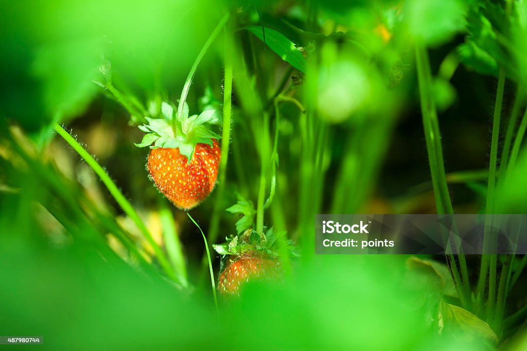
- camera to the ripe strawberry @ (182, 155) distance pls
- The ripe strawberry @ (182, 155) sits about 0.224 m away.
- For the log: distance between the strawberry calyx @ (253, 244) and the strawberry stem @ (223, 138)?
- Best guess: 0.042 m.
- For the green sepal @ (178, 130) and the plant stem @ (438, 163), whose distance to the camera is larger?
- the plant stem
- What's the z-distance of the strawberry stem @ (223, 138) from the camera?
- 0.226 m from the camera.
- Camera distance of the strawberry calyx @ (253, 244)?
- I'd say 0.224 m.
